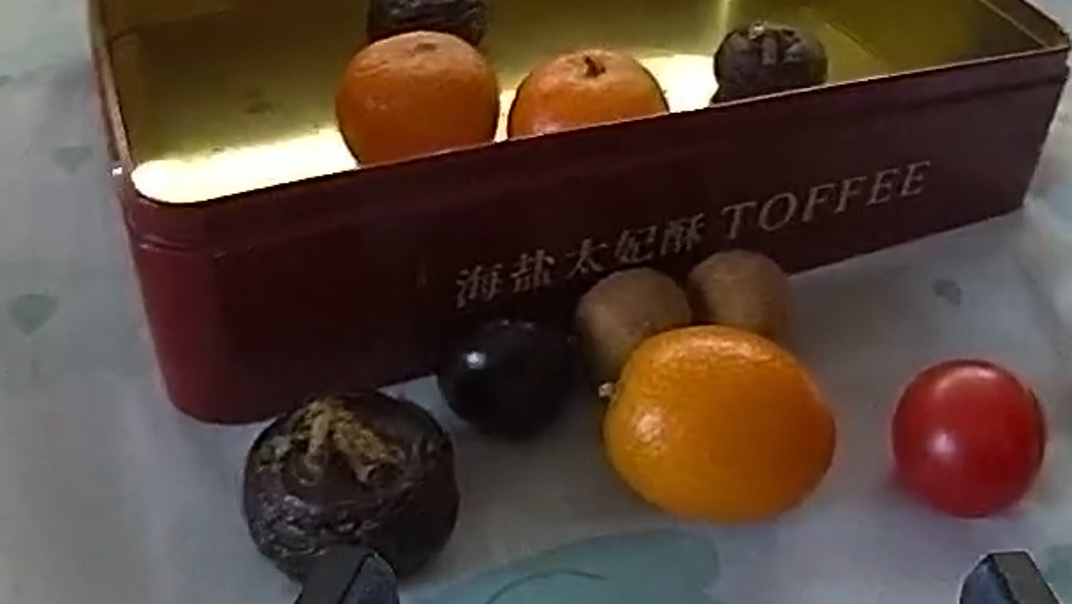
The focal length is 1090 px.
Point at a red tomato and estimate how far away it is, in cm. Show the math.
Pixel: (967, 437)
Endpoints: (969, 360), (969, 518)
Size in pixels = 518 − 360 = 158 px
Physical size ≈ 3.0 cm
Distance = focal length × physical size / size in pixels = 1090 × 3.0 / 158 = 20.7 cm
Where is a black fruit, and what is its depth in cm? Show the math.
Pixel: (502, 377)
Endpoints: (473, 429), (552, 323)
Size in pixels = √((552 − 473)² + (429 − 323)²) = 132 px
Physical size ≈ 2.5 cm
Distance = focal length × physical size / size in pixels = 1090 × 2.5 / 132 = 20.6 cm
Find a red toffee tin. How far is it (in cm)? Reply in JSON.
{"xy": [599, 235], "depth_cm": 21.9}
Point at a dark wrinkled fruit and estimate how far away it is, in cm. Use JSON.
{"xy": [352, 485], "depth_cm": 16.7}
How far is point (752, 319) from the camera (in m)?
0.217
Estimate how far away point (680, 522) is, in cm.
19.7
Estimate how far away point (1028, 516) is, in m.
0.206
